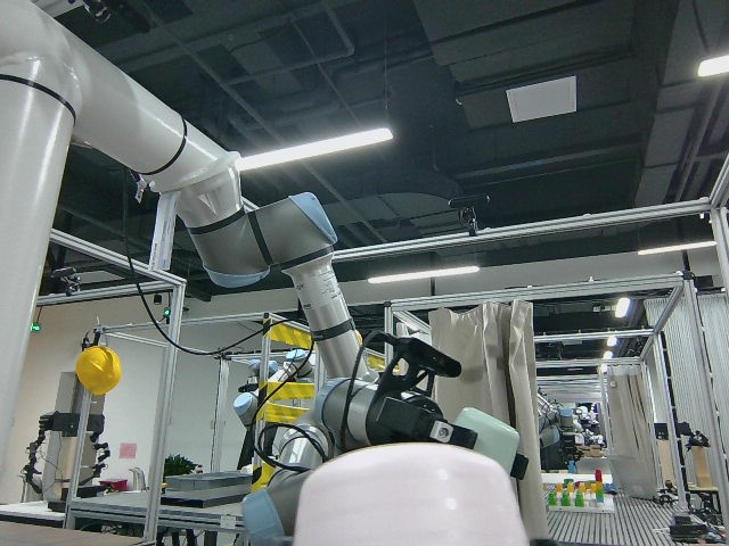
[request] depth from camera for the surface at [169, 258]
(A) 3 ft (B) 1 ft
[reply] A
[request] Would you say the surface at [527, 232] is behind the surface at [155, 484], depth-wise, from the camera's view?
(A) No (B) Yes
[reply] A
[request] Which sits closer to the camera, the surface at [42, 179] or the surface at [557, 290], in this frame?
(A) the surface at [557, 290] (B) the surface at [42, 179]
[reply] B
[request] What's the distance to the surface at [493, 232] from the camera position?
(A) 1 ft (B) 5 ft (C) 3 ft
[reply] B
[request] Tell me how far into the scene the surface at [513, 341] sits, measured from the camera.
(A) 7 ft (B) 14 ft (C) 30 ft
[reply] A
[request] In three-dimensional space, how far apart are the surface at [493, 232] and the surface at [557, 290]?
(A) 19 ft (B) 4 ft (C) 2 ft (D) 9 ft
[reply] C
